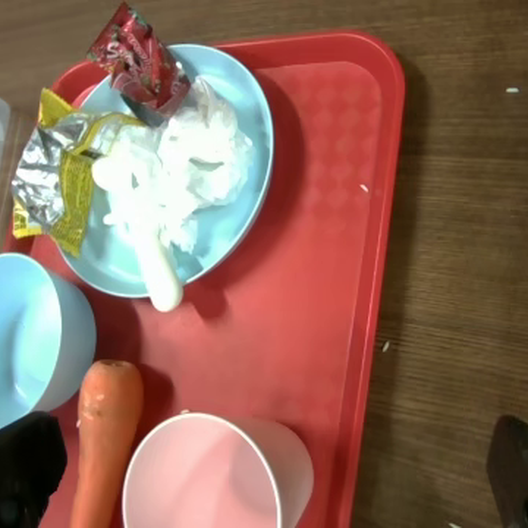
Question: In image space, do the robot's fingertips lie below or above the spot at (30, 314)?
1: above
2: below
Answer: 2

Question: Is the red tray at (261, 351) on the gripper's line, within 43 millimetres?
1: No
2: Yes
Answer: 1

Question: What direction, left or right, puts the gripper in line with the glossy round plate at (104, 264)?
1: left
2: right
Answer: 1

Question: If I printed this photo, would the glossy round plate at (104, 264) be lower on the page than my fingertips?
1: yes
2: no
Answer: 2

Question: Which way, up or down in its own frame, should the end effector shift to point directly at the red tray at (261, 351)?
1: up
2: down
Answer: 2

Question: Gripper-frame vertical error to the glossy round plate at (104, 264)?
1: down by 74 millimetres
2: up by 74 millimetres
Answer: 1

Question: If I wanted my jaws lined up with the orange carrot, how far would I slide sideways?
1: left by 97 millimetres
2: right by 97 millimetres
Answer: 1

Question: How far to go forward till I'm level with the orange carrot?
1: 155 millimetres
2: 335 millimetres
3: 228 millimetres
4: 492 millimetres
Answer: 1

